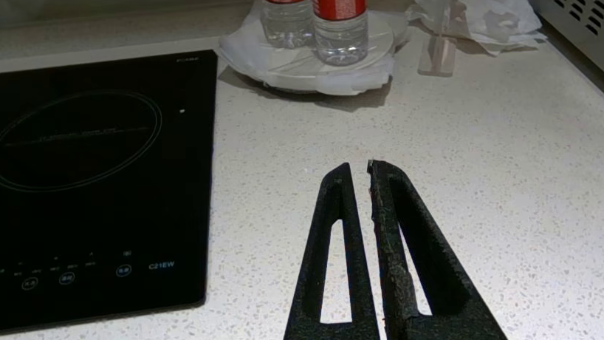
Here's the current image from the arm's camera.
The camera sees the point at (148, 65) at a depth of 67 cm.
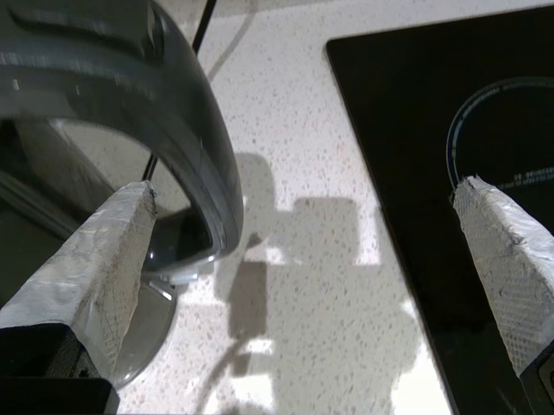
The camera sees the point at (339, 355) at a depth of 27 cm.
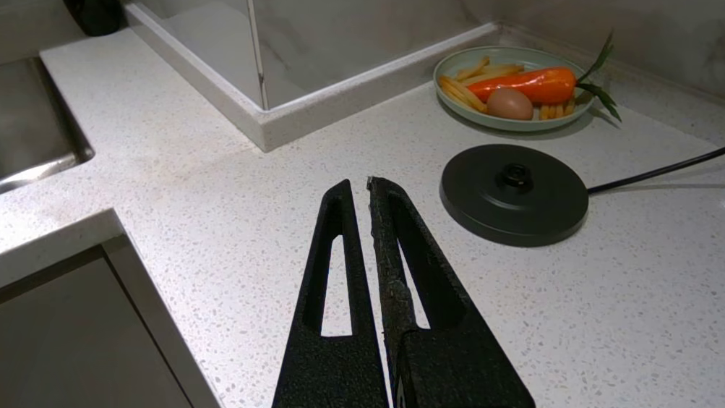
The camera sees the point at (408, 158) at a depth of 53 cm.
